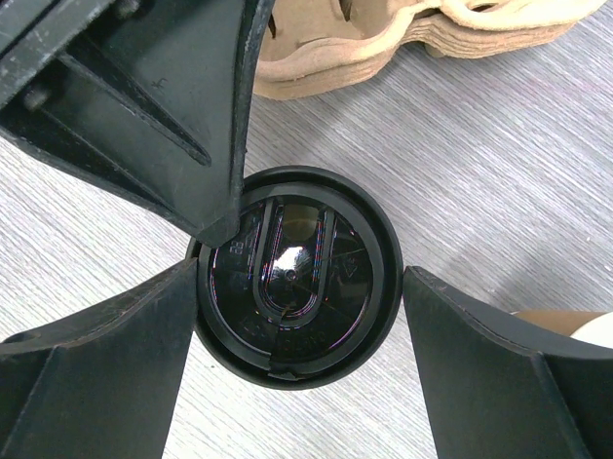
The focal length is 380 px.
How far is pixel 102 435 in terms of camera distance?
3.17 inches

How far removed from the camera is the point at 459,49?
204 mm

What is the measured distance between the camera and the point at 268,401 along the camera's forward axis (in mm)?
239

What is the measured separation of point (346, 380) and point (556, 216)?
17.1cm

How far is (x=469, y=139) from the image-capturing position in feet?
0.815

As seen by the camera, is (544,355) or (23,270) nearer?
(544,355)

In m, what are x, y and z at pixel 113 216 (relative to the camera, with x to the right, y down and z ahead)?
(-0.127, -0.008, 0.249)

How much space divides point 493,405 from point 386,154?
0.630ft

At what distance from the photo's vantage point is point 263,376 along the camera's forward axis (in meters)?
0.142

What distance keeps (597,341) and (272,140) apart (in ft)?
0.655

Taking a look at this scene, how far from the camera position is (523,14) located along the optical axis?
0.182m

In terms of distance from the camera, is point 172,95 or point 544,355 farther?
point 172,95

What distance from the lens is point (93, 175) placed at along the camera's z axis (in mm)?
98

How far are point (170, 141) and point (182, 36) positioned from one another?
0.092 feet

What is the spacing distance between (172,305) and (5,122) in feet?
0.213

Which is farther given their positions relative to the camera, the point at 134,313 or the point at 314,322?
the point at 314,322

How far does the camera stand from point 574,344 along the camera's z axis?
74 mm

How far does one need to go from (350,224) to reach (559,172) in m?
0.181

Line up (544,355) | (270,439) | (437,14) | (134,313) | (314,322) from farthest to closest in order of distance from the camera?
1. (270,439)
2. (437,14)
3. (314,322)
4. (134,313)
5. (544,355)

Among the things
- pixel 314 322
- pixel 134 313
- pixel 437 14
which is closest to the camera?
pixel 134 313

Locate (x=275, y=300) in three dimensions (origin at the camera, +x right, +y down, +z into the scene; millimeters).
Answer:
(-12, 27, 144)

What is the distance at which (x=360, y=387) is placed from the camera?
9.39 inches

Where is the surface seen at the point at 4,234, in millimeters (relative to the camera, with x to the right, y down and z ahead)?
(-200, 3, 250)
